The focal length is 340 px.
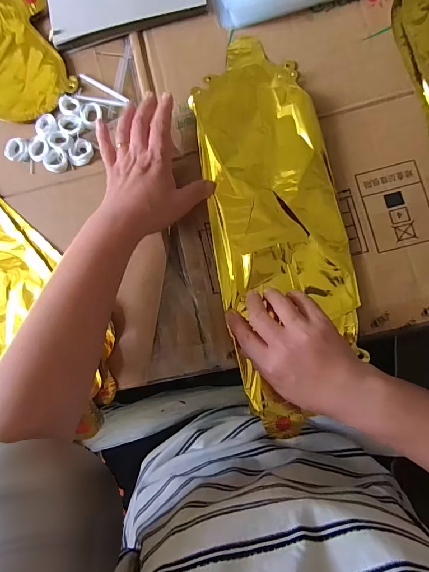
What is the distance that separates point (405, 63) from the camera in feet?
1.29

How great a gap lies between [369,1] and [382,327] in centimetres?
39.0

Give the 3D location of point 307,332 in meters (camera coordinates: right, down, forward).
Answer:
(0.082, 0.041, 0.302)

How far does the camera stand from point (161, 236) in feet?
1.28

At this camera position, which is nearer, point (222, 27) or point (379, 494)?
point (379, 494)

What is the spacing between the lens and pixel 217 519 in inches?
9.99

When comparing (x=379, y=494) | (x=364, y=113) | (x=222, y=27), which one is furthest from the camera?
(x=222, y=27)

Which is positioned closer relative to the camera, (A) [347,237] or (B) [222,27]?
(A) [347,237]

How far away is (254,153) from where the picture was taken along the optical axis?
38.9cm

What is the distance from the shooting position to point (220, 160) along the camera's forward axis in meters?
0.39

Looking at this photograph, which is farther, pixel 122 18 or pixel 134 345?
pixel 122 18

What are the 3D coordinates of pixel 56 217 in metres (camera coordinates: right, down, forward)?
(-0.186, -0.080, 0.402)

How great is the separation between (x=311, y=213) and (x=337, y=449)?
283 millimetres

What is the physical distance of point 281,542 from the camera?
237mm

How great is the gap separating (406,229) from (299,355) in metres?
0.19

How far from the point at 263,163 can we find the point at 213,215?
8.0 cm

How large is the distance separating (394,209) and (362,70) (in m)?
0.17

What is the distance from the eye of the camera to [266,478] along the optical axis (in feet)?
1.07

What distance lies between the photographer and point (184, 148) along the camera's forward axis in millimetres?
408

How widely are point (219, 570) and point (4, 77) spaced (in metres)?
0.58

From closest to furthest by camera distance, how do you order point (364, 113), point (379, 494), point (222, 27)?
point (379, 494) → point (364, 113) → point (222, 27)

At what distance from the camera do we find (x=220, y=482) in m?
0.33

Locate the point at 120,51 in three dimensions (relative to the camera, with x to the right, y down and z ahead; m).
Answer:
(-0.120, -0.297, 0.437)
